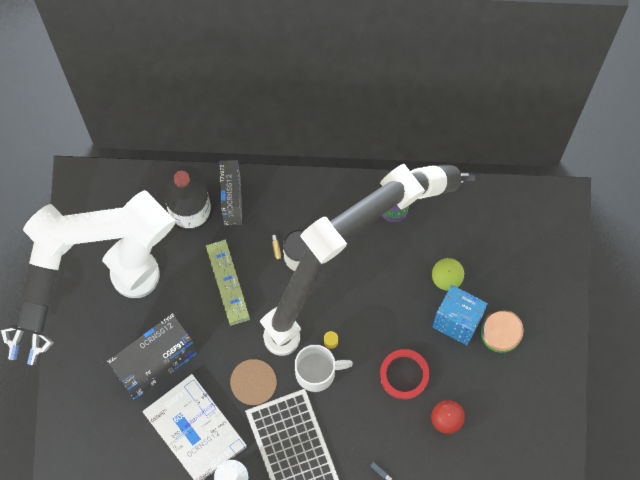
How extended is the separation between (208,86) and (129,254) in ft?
2.19

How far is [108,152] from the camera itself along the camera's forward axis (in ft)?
18.82

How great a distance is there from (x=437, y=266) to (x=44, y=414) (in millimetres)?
861

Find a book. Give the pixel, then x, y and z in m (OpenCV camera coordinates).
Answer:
(194, 428), at (-0.255, 0.383, 4.706)

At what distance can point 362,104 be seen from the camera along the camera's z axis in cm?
521.1

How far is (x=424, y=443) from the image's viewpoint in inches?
186.43

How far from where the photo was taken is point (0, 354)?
18.492 ft

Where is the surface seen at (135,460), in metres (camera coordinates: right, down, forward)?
(-0.377, 0.450, 4.729)

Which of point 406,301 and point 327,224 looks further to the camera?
point 406,301

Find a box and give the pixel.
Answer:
(153,356)

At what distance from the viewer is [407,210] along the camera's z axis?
4.79 m

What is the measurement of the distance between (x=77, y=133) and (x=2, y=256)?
14.08 inches

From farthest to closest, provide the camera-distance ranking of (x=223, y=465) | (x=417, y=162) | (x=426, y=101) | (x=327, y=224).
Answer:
(x=417, y=162) → (x=426, y=101) → (x=223, y=465) → (x=327, y=224)

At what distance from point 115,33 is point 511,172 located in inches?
53.39

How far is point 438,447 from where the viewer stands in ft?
15.53

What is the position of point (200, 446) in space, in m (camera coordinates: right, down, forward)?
(-0.242, 0.419, 4.699)

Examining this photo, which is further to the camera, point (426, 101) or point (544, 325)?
point (426, 101)

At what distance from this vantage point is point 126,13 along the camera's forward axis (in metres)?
4.59

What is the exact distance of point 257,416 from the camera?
472.9 centimetres
